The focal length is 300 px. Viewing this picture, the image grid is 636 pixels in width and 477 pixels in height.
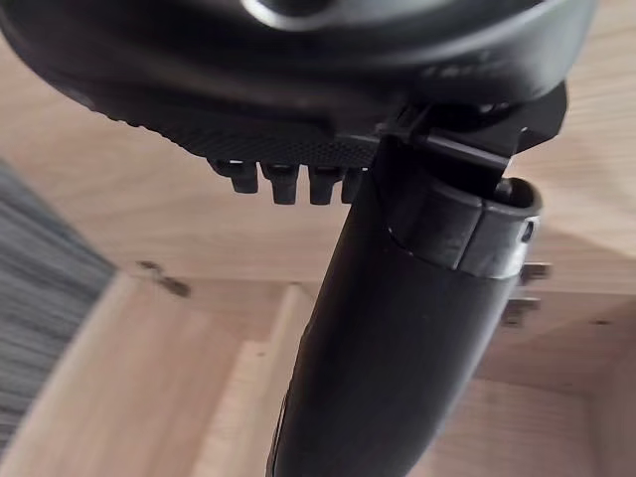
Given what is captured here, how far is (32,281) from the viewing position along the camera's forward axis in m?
0.504

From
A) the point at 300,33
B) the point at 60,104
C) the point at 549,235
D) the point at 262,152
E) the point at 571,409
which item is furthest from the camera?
the point at 571,409

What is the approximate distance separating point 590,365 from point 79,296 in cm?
81.6

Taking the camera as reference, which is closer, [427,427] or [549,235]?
[427,427]

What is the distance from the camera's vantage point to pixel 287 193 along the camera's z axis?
15.2 cm

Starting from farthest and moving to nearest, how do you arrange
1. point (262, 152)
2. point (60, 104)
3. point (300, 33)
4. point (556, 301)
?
point (60, 104)
point (556, 301)
point (262, 152)
point (300, 33)

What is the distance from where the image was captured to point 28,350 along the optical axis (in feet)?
1.627

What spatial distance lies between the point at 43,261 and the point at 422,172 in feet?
2.287

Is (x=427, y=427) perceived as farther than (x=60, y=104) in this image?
No

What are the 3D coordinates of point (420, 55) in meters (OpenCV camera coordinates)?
(0.012, -0.026, 0.039)

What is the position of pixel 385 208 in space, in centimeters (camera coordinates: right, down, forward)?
(0.9, -0.8, 4.8)

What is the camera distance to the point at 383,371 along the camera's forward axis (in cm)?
5.3

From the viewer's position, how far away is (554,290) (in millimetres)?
275

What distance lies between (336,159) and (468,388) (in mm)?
612

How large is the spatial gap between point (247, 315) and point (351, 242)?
22.94 inches

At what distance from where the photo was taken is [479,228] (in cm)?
4.3

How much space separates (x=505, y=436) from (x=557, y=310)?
12.70 inches

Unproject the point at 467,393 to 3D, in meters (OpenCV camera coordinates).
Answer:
(0.260, 0.262, 0.561)

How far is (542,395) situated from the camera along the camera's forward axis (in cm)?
49.4

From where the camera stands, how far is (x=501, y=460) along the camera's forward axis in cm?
47.5

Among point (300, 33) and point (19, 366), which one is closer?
point (300, 33)

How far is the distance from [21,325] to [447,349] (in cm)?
69.9

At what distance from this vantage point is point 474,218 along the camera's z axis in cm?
4.3
